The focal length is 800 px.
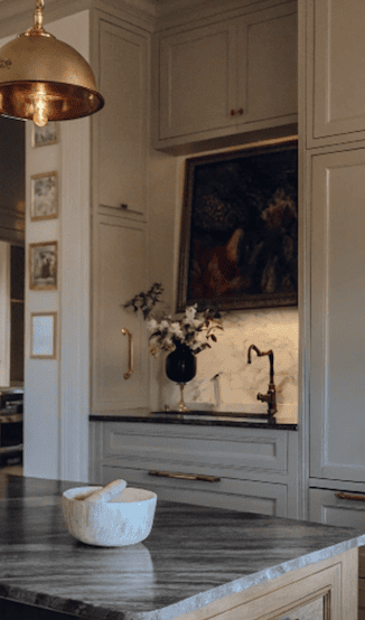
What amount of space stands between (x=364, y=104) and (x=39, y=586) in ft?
9.14

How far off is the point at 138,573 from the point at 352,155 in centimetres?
256

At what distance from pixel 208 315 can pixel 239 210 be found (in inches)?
25.6

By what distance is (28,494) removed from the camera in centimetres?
212

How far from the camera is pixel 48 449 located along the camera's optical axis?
14.2 ft

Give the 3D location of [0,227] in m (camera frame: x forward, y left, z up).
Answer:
(6.97, 1.58, 0.71)

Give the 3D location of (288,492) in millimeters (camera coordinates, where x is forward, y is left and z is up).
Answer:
(3530, -471, -813)

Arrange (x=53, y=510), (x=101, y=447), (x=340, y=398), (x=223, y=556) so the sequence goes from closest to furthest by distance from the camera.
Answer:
(x=223, y=556)
(x=53, y=510)
(x=340, y=398)
(x=101, y=447)

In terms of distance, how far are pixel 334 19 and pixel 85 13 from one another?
4.65 ft

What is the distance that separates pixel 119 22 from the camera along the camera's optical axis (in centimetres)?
451

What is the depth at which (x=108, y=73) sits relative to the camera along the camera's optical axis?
4461 millimetres

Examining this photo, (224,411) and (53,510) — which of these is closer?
(53,510)

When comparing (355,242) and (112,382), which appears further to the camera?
(112,382)

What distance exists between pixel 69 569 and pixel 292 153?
338cm

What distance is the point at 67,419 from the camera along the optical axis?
4254 millimetres

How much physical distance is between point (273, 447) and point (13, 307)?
13.2 feet

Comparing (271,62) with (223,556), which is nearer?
(223,556)

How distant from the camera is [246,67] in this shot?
4.35 m

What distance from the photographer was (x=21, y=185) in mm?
7201

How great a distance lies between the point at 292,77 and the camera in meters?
4.17

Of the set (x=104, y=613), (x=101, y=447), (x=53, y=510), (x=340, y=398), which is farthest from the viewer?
(x=101, y=447)

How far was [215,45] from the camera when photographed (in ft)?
14.7

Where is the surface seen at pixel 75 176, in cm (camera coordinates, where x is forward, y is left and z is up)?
(434, 57, 71)
